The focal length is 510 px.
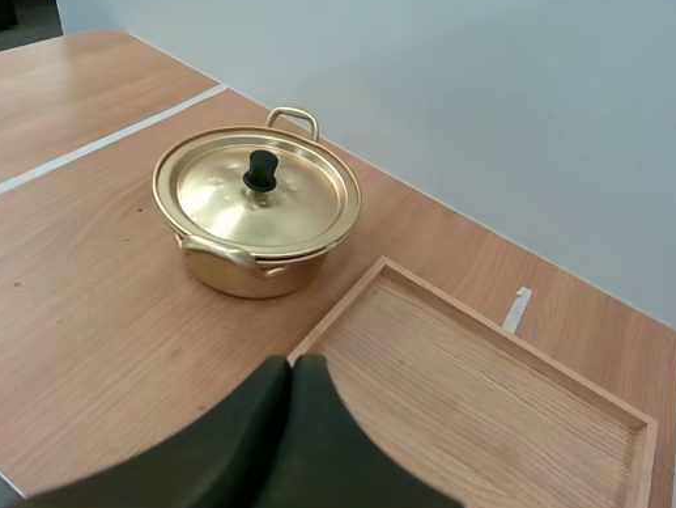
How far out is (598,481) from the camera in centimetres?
36.4

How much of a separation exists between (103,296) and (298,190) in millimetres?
175

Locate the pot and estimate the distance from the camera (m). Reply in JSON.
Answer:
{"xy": [259, 200], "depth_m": 0.403}

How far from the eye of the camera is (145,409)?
348 millimetres

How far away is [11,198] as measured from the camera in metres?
0.456

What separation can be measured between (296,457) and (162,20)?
2.337 feet

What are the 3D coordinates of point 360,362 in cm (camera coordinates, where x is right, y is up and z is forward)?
(1.7, -8.3, 39.6)

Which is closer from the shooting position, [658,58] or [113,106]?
[658,58]

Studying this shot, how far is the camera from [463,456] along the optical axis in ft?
1.175

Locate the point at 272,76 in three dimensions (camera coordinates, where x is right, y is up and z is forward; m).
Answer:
(-0.079, 0.214, 0.610)

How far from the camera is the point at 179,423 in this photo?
34.5 centimetres

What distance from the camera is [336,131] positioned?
1.973 ft

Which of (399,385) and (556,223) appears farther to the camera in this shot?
(556,223)

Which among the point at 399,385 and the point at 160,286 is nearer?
the point at 399,385

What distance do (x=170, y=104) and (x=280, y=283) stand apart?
0.323 m

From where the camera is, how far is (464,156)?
526 millimetres

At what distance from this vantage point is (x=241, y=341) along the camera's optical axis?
400 millimetres

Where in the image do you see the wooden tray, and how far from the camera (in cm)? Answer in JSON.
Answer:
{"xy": [480, 398], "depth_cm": 39.3}

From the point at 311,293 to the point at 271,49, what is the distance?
313 mm
